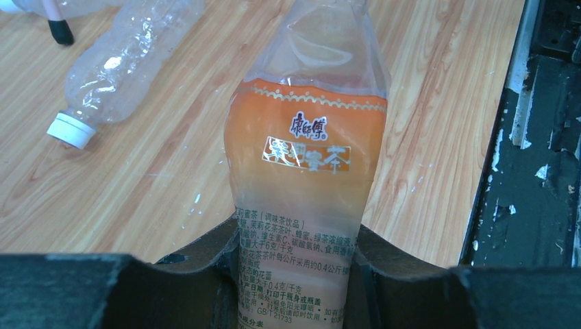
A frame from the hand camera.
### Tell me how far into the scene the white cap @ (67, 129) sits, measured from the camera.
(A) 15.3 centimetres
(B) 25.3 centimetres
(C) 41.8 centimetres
(B)

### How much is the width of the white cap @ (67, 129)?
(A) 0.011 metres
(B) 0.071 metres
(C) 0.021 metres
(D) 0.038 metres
(C)

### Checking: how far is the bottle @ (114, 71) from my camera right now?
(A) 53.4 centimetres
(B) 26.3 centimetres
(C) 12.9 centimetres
(B)

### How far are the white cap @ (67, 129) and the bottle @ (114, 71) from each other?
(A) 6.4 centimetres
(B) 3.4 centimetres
(A)

